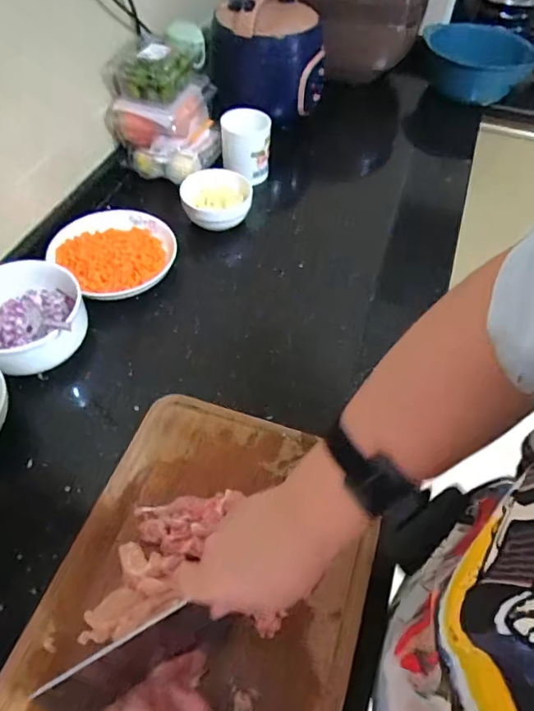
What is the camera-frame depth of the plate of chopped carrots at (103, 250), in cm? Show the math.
Opposite edges: (46, 255), (176, 255)
True size parallel to the image plane ≈ 19.8 cm
Size in pixels = 176 - 46 = 130 px
Focal length ≈ 500 px
Distance from the camera = focal length * true size / size in pixels = 500 * 19.8 / 130 = 76.2 cm
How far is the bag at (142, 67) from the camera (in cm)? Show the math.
Opposite edges: (103, 71), (192, 71)
True size parallel to the image plane ≈ 14.8 cm
Size in pixels = 192 - 103 = 89 px
Distance from the camera = focal length * true size / size in pixels = 500 * 14.8 / 89 = 83.1 cm
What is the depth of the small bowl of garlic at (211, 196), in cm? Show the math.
Opposite edges: (179, 196), (252, 196)
True size parallel to the image plane ≈ 12.1 cm
Size in pixels = 252 - 179 = 73 px
Distance from the camera = focal length * true size / size in pixels = 500 * 12.1 / 73 = 82.9 cm
